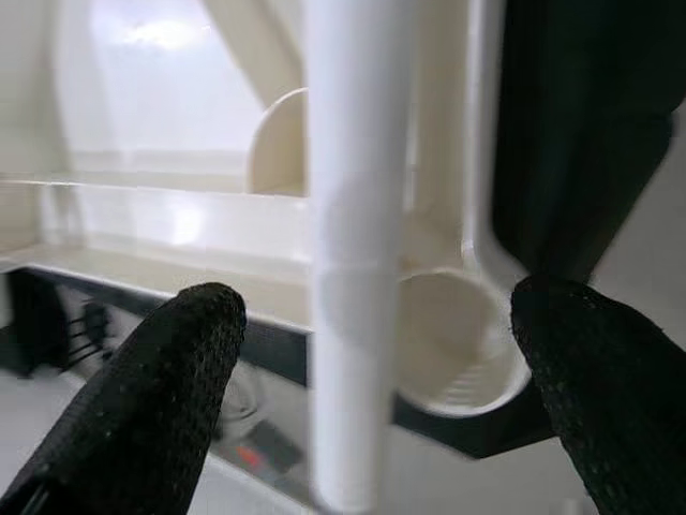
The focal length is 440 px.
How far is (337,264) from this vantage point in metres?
0.109

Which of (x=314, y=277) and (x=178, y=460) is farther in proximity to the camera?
(x=314, y=277)

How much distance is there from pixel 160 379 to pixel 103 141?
221 millimetres

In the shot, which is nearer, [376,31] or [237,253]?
[376,31]

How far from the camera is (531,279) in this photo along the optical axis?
9.7 cm

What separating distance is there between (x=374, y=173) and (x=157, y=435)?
0.066m

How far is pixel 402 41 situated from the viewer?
88 millimetres

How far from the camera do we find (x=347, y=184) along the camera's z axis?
9.9 centimetres

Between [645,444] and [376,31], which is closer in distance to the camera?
[645,444]

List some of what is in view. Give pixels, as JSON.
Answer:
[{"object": "round leg socket", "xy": [450, 344]}]

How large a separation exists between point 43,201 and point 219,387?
0.871ft

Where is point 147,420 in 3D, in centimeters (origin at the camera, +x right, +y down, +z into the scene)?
(-2.8, 2.3, 6.0)

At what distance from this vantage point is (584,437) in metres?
0.070

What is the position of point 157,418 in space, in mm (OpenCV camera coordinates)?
(-27, 23, 62)

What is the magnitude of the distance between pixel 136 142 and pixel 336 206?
173mm

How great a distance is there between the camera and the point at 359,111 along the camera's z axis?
0.302 ft

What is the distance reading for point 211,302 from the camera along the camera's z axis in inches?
3.41

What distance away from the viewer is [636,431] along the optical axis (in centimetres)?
6.0
